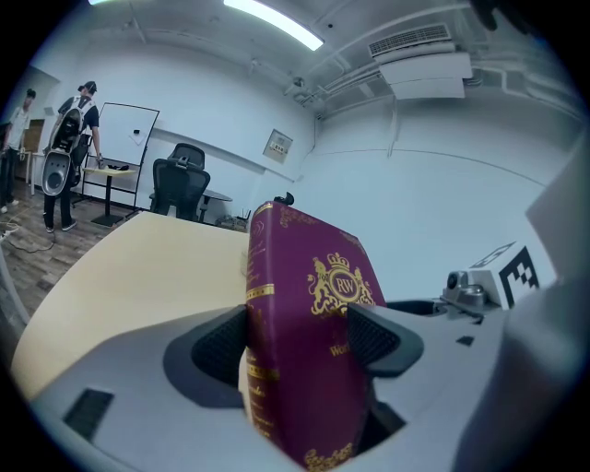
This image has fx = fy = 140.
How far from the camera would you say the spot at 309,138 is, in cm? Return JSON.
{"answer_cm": 257.0}

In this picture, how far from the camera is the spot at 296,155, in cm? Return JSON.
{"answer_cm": 261.7}

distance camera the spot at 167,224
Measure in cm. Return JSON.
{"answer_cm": 46.9}

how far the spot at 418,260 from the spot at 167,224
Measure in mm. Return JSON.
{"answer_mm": 1788}

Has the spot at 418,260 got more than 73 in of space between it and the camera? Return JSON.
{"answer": false}

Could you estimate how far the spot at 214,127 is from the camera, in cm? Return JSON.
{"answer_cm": 175.3}

